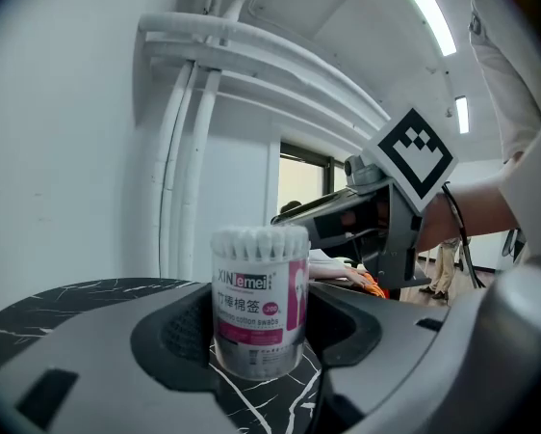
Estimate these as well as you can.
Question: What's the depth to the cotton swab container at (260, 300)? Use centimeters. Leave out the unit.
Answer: 6

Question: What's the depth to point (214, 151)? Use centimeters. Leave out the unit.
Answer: 98

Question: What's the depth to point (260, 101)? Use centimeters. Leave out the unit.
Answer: 115

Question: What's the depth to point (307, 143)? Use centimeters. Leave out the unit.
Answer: 162

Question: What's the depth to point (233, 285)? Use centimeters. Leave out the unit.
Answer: 6

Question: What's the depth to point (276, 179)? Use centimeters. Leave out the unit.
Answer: 124

